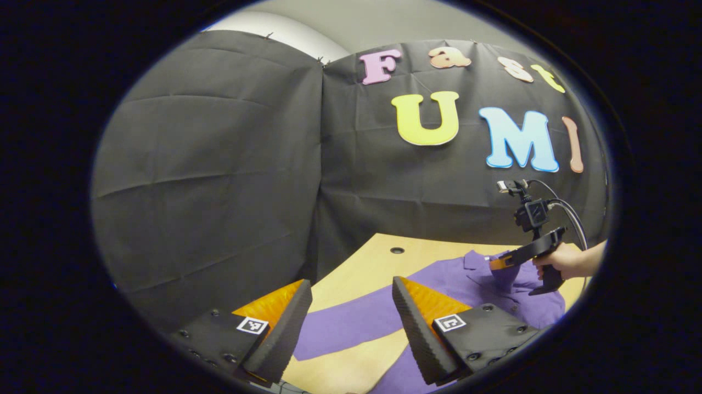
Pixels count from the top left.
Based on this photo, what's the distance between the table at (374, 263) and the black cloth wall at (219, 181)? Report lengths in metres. Estimated: 0.735 m.
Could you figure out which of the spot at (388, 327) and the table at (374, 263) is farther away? It would be the table at (374, 263).
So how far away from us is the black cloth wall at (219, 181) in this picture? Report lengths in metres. 0.596 m from the camera.
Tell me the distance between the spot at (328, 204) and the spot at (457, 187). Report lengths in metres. It comes to 0.776 m.
